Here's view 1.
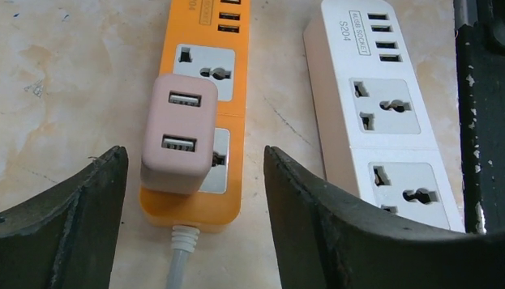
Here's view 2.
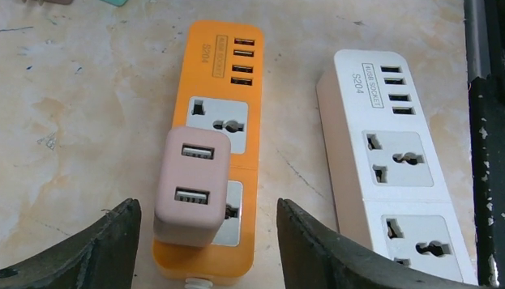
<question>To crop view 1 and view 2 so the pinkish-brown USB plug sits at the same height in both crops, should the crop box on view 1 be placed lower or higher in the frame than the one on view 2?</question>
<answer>higher</answer>
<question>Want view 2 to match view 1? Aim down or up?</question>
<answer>down</answer>
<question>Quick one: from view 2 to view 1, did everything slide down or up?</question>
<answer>up</answer>
